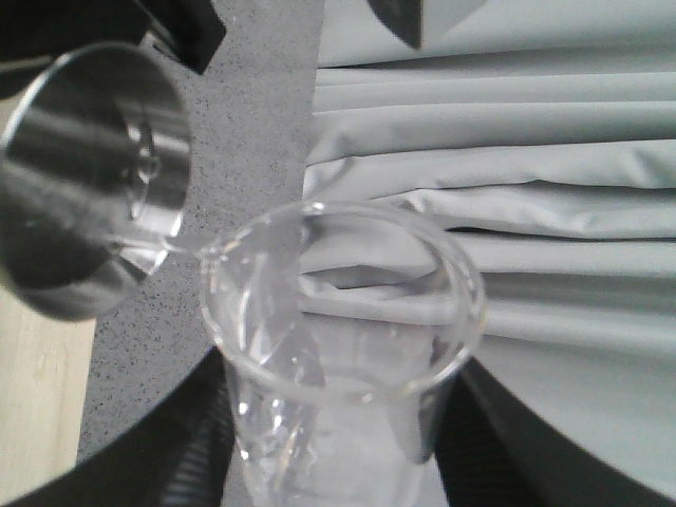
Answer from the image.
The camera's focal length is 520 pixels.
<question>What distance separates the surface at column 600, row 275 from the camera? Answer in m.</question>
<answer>About 0.491 m.</answer>
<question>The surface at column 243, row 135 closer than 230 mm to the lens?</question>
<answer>No.</answer>
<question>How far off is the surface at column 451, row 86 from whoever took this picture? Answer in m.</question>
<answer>About 0.557 m.</answer>
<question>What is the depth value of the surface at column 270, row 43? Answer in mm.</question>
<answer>About 491 mm.</answer>
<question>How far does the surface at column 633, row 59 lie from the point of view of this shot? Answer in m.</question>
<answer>About 0.540 m.</answer>
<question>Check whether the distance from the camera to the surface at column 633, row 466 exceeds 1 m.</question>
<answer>No.</answer>
